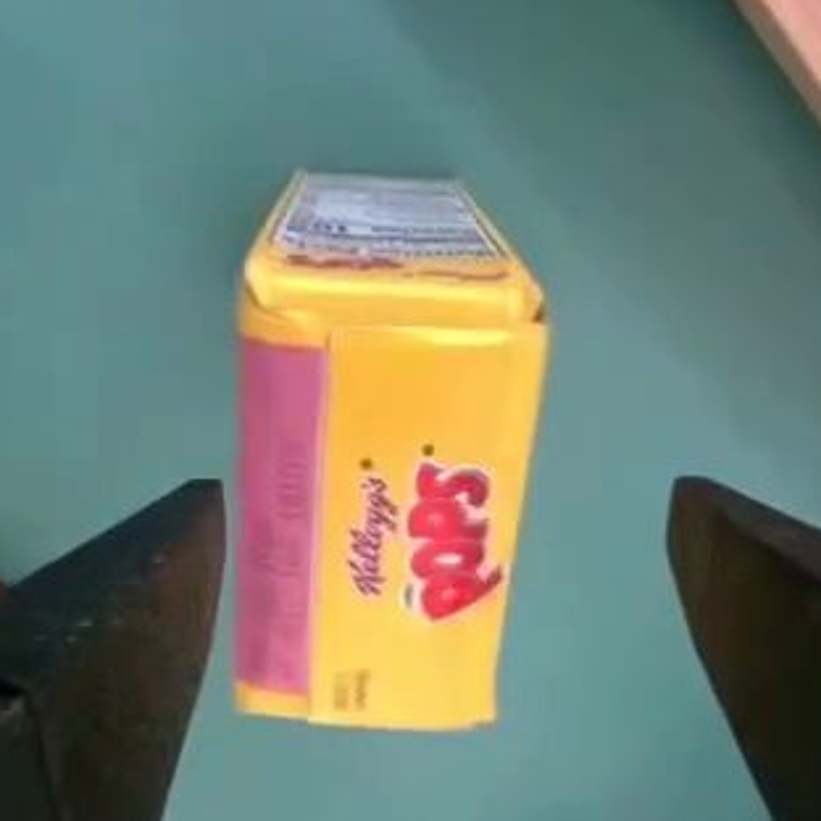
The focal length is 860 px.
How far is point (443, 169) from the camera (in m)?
0.224
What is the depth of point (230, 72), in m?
0.218
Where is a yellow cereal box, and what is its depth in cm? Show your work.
Location: (396, 335)
Edge pixels: (241, 445), (527, 460)
Size in the image = sqrt((527 - 241)**2 + (460 - 445)**2) = 286 px
Real size ~ 3.9 cm
Distance from the camera = focal length * real size / size in the image = 860 * 3.9 / 286 = 11.7 cm
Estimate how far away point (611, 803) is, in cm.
29.0
